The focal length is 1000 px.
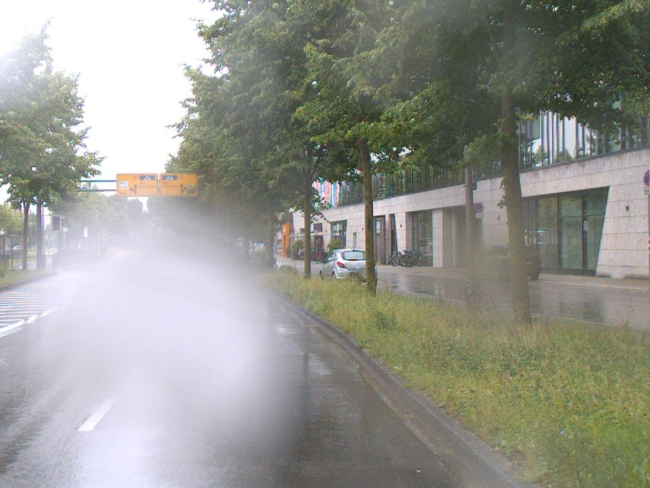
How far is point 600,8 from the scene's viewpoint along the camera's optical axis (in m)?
12.6

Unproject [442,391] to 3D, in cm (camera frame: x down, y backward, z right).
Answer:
(135, -970, 112)

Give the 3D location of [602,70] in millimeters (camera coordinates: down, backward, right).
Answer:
(-2153, -13393, 3607)

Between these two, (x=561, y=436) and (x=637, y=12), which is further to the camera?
(x=637, y=12)

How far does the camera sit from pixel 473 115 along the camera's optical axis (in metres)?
17.1

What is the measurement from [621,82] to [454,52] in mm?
4968

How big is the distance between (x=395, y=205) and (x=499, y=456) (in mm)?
67411

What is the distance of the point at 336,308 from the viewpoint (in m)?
20.6

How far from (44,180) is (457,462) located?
45.9m

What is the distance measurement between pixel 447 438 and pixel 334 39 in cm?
1712

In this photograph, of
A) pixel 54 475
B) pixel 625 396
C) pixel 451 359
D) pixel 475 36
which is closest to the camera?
pixel 54 475

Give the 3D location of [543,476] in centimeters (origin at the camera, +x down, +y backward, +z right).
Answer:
(140, -644, 137)

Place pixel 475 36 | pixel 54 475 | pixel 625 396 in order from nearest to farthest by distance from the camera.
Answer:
pixel 54 475, pixel 625 396, pixel 475 36

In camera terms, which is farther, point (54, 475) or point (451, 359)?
point (451, 359)

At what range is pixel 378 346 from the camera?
13933 millimetres

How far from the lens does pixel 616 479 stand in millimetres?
5049

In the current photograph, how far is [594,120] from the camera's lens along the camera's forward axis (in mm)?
13614

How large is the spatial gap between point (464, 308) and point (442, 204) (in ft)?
156

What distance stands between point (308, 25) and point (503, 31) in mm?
9112

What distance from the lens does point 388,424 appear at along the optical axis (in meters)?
9.08

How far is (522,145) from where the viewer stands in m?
15.0

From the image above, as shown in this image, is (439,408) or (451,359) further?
(451,359)

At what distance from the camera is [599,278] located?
36.9 meters
